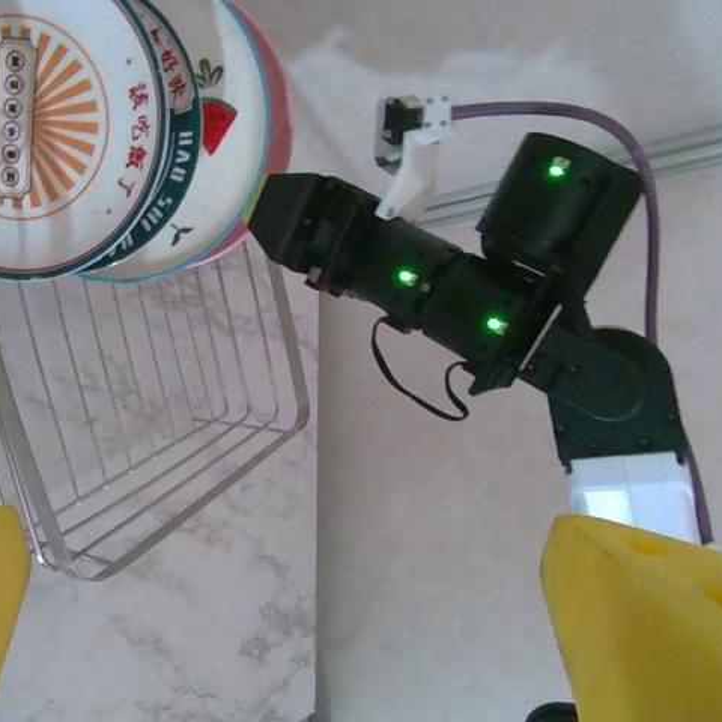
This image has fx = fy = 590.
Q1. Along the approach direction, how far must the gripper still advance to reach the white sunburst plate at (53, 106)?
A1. Around 11.4 in to go.

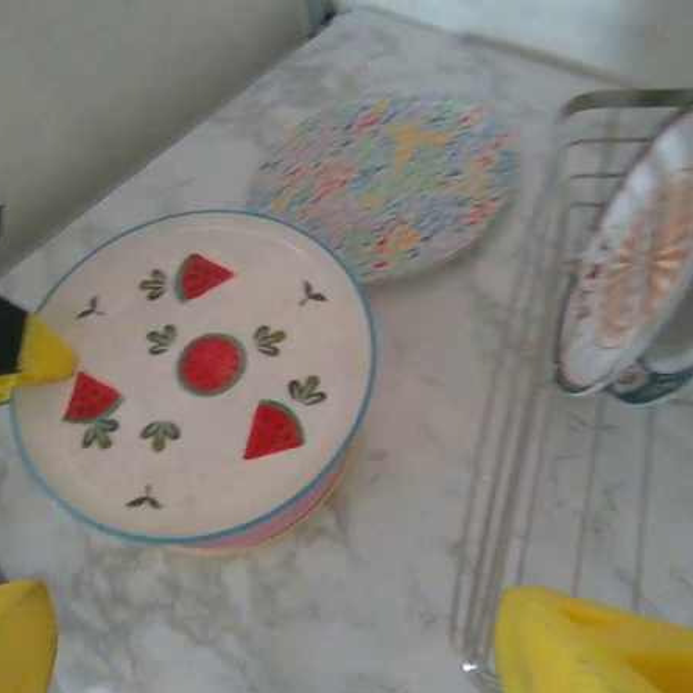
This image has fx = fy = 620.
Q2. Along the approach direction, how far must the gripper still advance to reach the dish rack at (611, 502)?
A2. Around 9.9 in to go.

